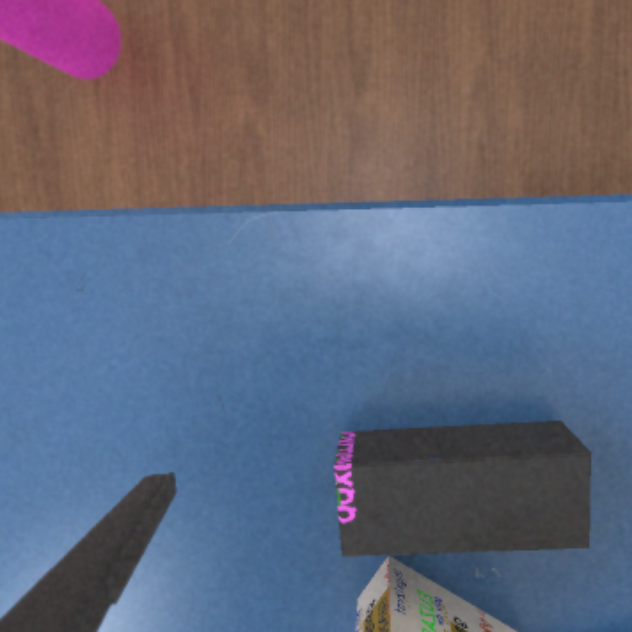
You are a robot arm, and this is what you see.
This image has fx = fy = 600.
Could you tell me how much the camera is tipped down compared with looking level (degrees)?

80

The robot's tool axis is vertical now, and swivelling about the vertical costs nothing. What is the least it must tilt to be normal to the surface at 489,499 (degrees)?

0

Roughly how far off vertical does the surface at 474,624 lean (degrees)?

0

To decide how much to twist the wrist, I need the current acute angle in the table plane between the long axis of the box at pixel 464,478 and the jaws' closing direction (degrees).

3

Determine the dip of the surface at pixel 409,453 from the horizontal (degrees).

89

